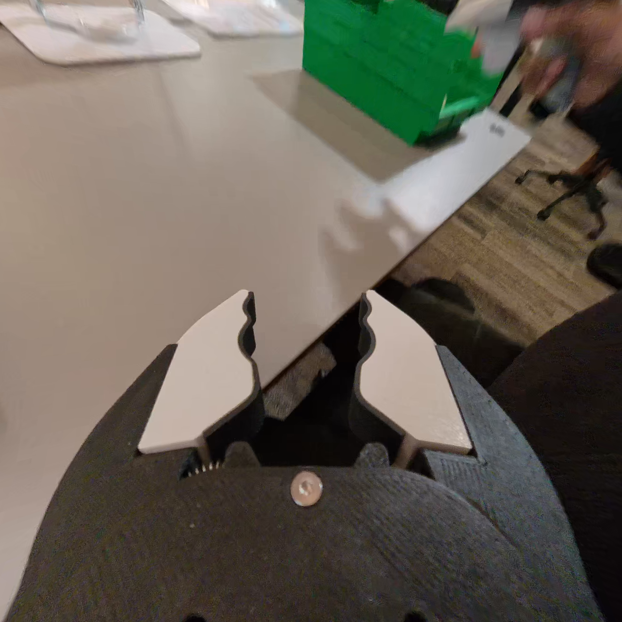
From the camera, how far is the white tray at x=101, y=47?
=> The camera is 362 mm from the white tray at x=101, y=47.
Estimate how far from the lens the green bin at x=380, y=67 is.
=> About 384 mm from the camera.
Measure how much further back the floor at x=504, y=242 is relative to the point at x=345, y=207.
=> By about 1297 mm.
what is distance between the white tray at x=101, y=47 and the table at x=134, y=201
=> It's about 316 mm.
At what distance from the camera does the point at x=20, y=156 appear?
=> Estimated at 241 mm.
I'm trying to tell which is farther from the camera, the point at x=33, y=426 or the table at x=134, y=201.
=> It's the table at x=134, y=201.
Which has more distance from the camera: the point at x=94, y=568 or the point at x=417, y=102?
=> The point at x=417, y=102 is more distant.
